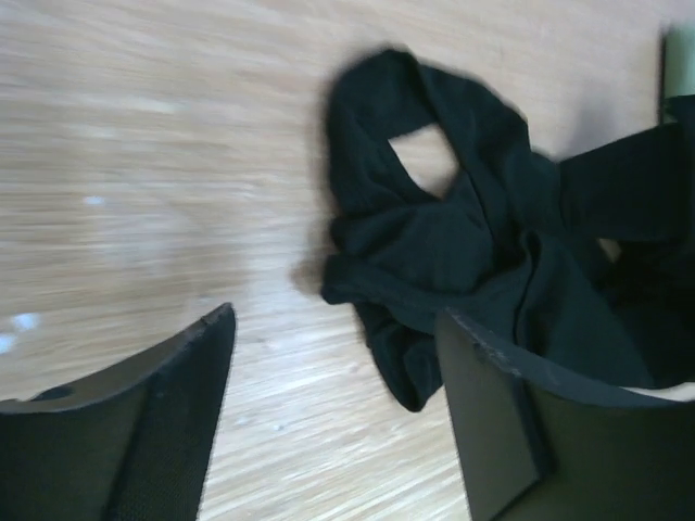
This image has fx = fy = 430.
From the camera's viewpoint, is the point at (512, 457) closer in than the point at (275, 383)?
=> Yes
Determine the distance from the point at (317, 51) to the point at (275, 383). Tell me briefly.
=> About 6.7 inches, straight-line.
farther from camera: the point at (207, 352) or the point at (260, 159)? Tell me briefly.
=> The point at (260, 159) is further.
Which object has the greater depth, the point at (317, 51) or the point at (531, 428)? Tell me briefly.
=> I'd go with the point at (317, 51).
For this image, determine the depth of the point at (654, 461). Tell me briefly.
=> Roughly 2.1 inches from the viewpoint.
